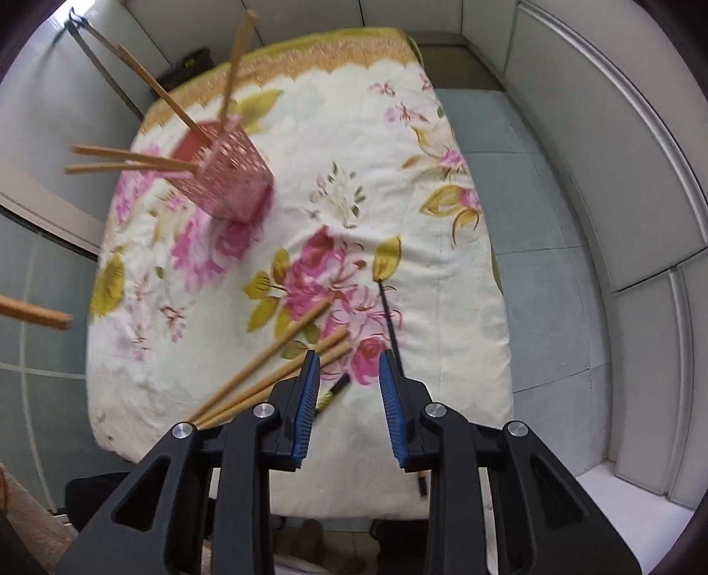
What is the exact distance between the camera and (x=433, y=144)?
0.27 m

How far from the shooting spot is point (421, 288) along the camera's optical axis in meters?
0.23

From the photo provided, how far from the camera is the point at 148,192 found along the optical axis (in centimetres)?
34.2

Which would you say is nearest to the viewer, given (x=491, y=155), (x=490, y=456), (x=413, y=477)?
(x=490, y=456)

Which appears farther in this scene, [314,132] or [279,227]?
[314,132]

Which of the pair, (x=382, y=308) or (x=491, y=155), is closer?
(x=382, y=308)

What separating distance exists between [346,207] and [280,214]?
0.07m

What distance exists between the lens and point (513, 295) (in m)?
0.51

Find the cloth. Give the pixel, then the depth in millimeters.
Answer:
(310, 133), 306 millimeters

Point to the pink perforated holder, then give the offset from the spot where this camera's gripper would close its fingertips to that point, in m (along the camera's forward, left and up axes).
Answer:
[230, 177], offset (0.101, 0.115, 0.148)

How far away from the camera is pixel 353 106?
306 mm

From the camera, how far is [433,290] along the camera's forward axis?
0.751 ft

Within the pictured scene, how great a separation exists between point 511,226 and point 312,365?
0.62m

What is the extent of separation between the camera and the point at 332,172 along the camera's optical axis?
28.2 cm

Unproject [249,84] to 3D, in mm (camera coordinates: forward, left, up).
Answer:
(364, 181, 379)

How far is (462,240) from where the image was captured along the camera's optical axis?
235mm

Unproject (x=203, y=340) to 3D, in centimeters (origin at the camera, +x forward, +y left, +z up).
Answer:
(25.9, 15.6, -5.1)

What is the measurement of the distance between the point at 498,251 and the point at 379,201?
1.351ft

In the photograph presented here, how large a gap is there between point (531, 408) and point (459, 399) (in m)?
0.41
